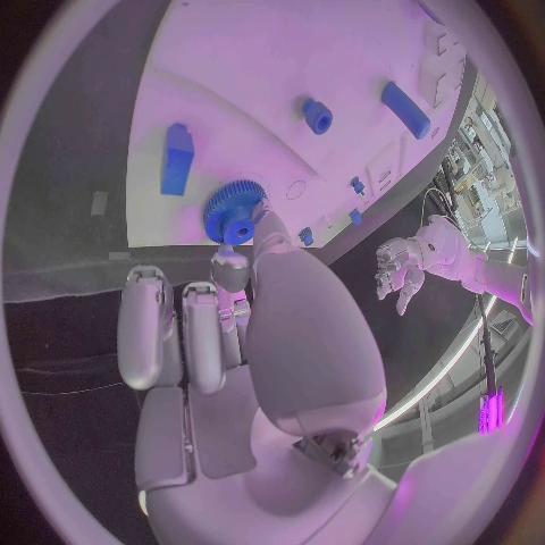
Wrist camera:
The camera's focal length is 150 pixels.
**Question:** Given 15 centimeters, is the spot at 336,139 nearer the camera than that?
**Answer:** yes

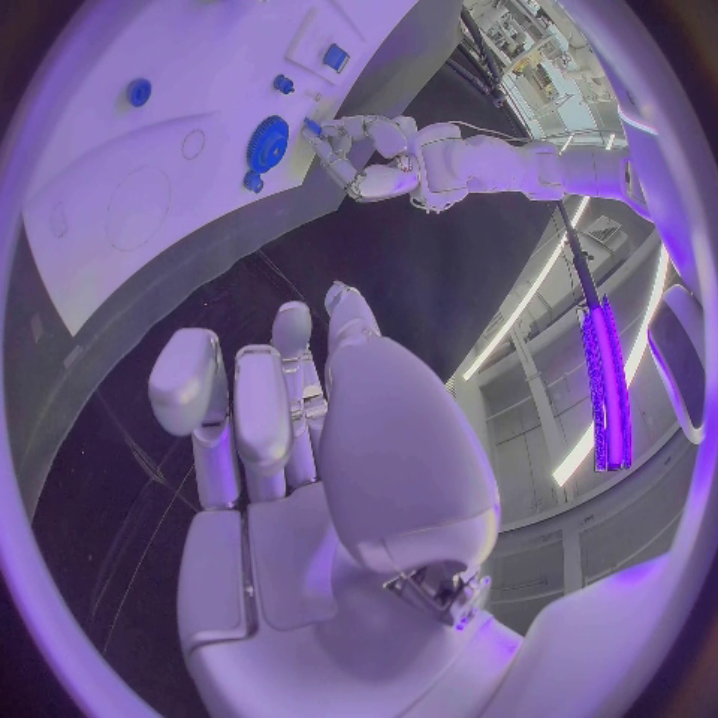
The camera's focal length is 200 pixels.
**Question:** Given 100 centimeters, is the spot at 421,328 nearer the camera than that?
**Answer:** no

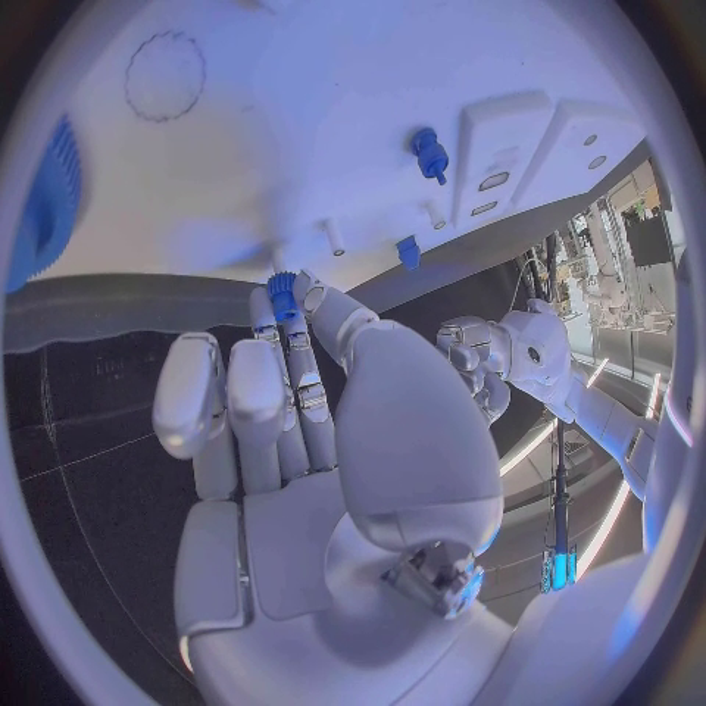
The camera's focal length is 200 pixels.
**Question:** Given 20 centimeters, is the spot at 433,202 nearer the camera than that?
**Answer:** yes

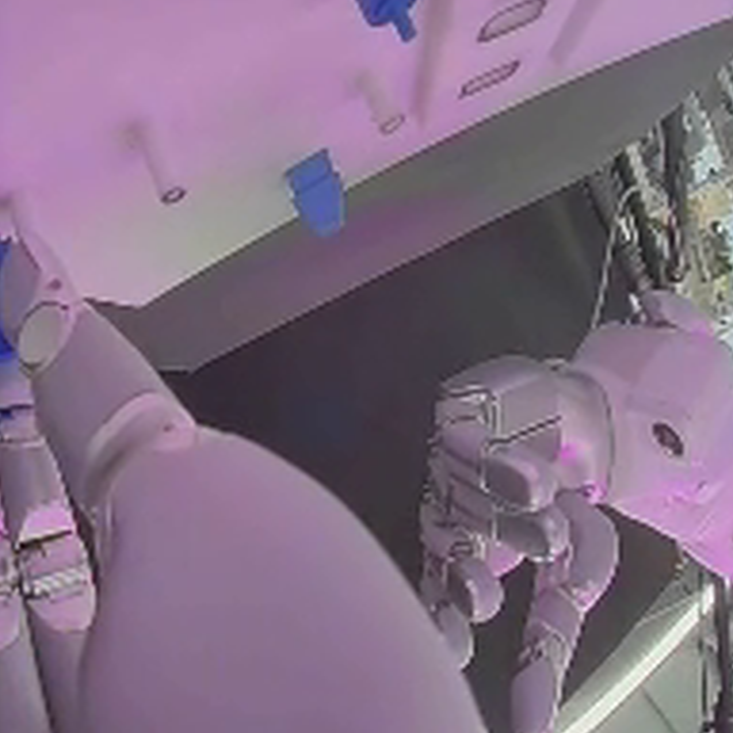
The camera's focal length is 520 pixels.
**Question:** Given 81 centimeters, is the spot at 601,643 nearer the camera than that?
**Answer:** no

